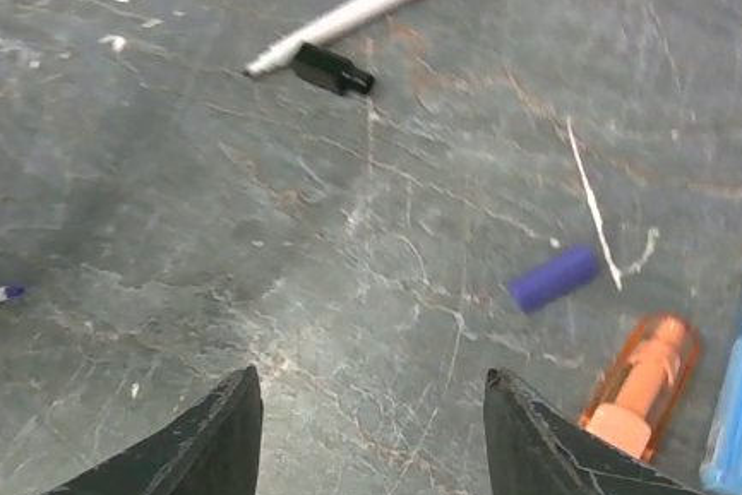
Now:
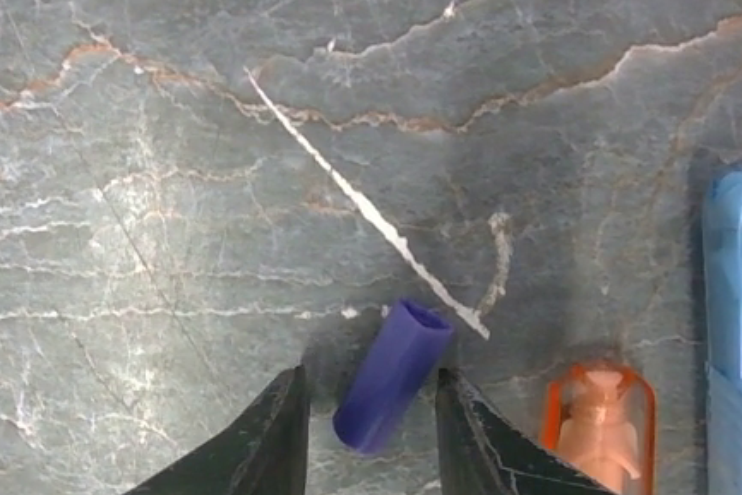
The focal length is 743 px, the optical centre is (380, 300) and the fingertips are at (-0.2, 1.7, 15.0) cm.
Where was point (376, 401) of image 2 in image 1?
[539, 292]
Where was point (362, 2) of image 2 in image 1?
[636, 113]
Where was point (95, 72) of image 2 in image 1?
[500, 88]
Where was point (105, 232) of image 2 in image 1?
[458, 152]
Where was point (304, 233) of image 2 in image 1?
[553, 195]
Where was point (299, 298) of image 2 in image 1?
[533, 224]
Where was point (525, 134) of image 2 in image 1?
[685, 200]
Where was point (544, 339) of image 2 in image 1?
[649, 304]
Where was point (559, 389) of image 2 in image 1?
[647, 322]
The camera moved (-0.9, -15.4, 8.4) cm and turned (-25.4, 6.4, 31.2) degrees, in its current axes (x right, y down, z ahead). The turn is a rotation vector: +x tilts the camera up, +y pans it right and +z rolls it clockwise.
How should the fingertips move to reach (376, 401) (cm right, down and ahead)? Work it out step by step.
Match in image 1: (539, 292)
Lens distortion: small
Corrected for the turn = (539, 292) rotated by (25.4, -6.4, -31.2) degrees = (346, -115)
Shift in y = -115 - 401 = -516 px
Pixels from centre = -115 - 300 = -415 px
Depth = (focal length * move down - pixels from centre * move ahead) / shift = (743 * (-15.4) - (-415) * 8.4) / (-516) = (-11442.2 - (-3486)) / (-516) = -7956.2 / (-516) = 15.4 cm
Right of the camera = (x - centre x) * depth / focal length = (376 - 380) * 15.4 / 743 = -0.1 cm
Down from the camera = (y - centre y) * depth / focal length = (401 - 300) * 15.4 / 743 = 2.1 cm
Offset = (right, down, depth) - fingertips = (-0.1, 2.1, 15.4) - (-0.2, 1.7, 15.0) = (0.1, 0.4, 0.4) cm
Between the fingers? yes
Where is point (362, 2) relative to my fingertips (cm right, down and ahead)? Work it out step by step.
Match in image 1: (636, 113)
Lens distortion: small
Corrected for the turn = (636, 113) rotated by (25.4, -6.4, -31.2) degrees = (338, -410)
Shift in y = -410 - 2 = -412 px
Pixels from centre = -410 - 300 = -710 px
Depth = (focal length * move down - pixels from centre * move ahead) / shift = (743 * (-15.4) - (-710) * 8.4) / (-412) = (-11442.2 - (-5964)) / (-412) = -5478.2 / (-412) = 13.3 cm
Right of the camera = (x - centre x) * depth / focal length = (362 - 380) * 13.3 / 743 = -0.3 cm
Down from the camera = (y - centre y) * depth / focal length = (2 - 300) * 13.3 / 743 = -5.3 cm
Offset = (right, down, depth) - fingertips = (-0.3, -5.3, 13.3) - (-0.2, 1.7, 15.0) = (-0.1, -7.0, -1.7) cm
Between the fingers? no
